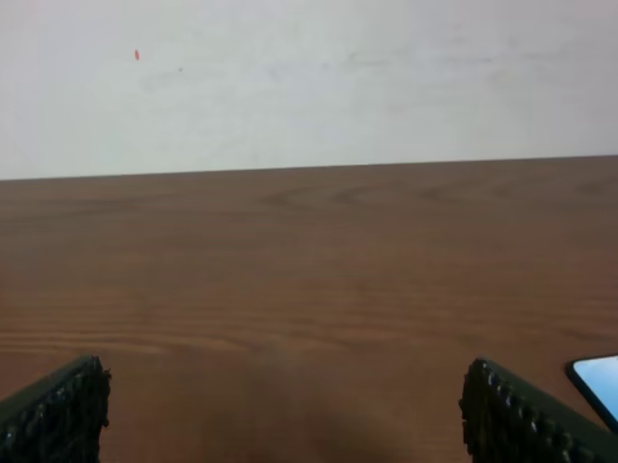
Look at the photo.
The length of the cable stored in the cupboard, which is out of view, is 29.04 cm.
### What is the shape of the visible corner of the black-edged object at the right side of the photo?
The visible corner of the object is rounded.

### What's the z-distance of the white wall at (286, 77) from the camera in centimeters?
about 55.0cm

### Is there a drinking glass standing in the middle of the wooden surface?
No, there is not.

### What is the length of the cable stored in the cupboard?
The cable stored in the cupboard is 29.04 cm long.

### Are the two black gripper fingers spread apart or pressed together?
The two black gripper fingers are spread apart.

